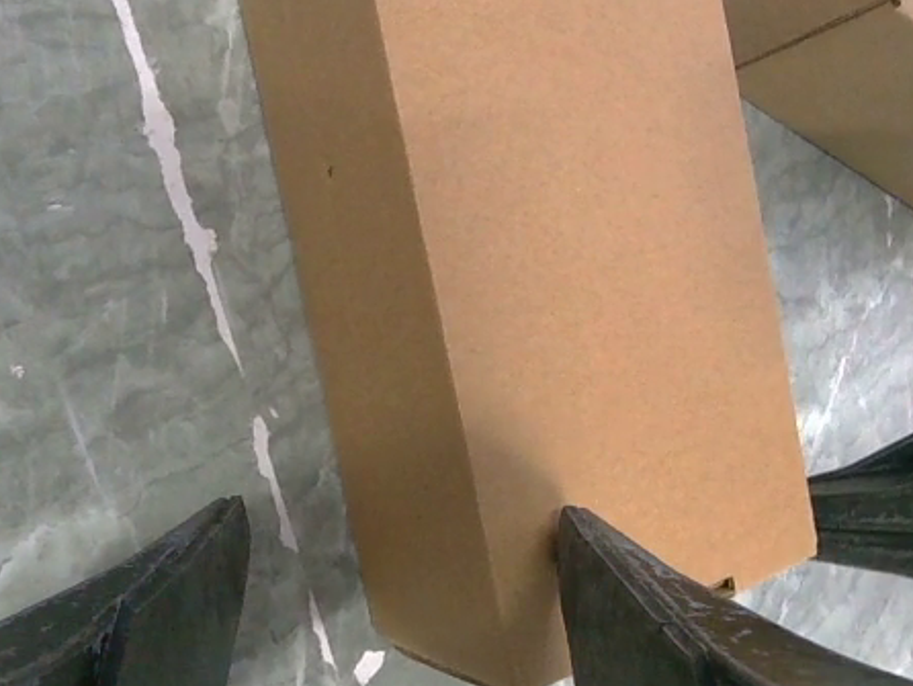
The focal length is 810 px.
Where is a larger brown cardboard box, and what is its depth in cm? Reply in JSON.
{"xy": [504, 121], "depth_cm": 14.8}
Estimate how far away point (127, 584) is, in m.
0.104
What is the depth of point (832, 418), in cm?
31.6
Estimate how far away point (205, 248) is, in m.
0.170
